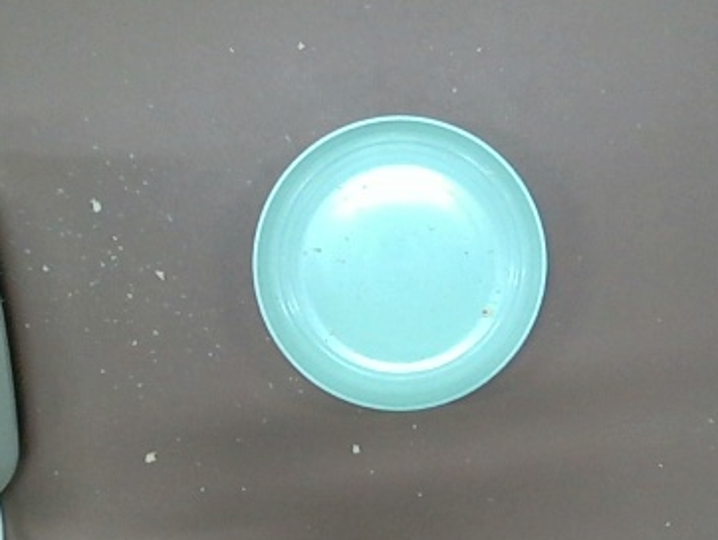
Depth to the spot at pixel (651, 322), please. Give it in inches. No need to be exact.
It's 21in away.

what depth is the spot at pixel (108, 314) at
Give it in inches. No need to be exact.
Close to 22in.

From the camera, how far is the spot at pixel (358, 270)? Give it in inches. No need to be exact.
It's roughly 21in from the lens.

